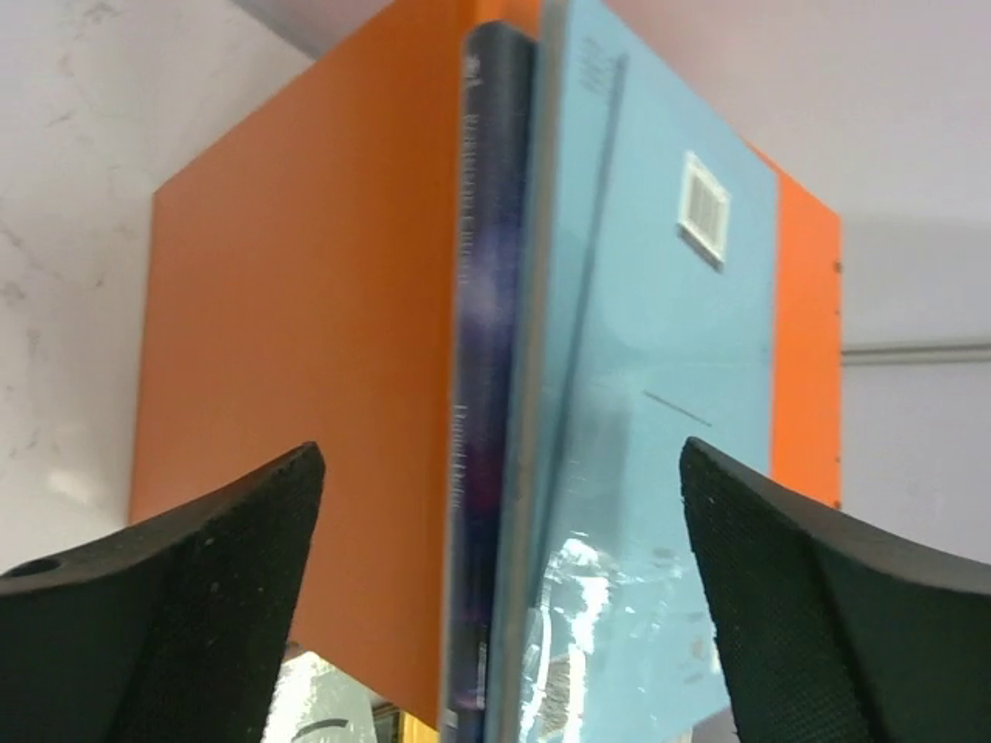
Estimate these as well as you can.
Prompt: Nudge the dark blue book at (497, 50) a little leftward in the picture: are the light blue book at (655, 208) and the dark blue book at (497, 50) then further apart or closer together?
(A) closer together
(B) further apart
Response: B

Prompt: Suppose the dark blue book at (497, 50) and the light blue book at (655, 208) switched positions. On which side of the dark blue book at (497, 50) would the light blue book at (655, 208) then be, right or left?
(A) left
(B) right
Response: A

